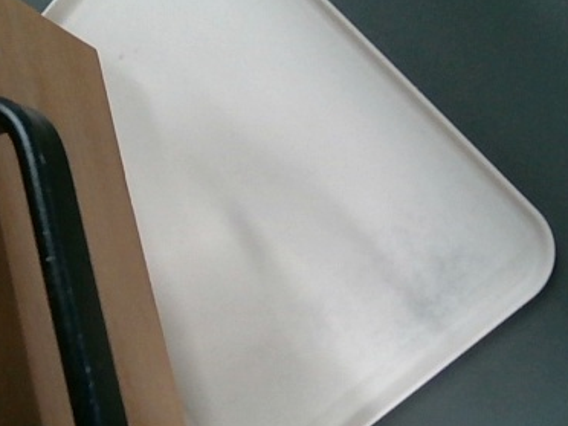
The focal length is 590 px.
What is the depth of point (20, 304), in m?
0.18
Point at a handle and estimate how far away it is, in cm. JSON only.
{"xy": [71, 316], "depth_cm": 15.3}
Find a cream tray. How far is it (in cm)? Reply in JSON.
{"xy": [309, 208], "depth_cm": 39.1}
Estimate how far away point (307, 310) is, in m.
0.39
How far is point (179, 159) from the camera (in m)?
0.42
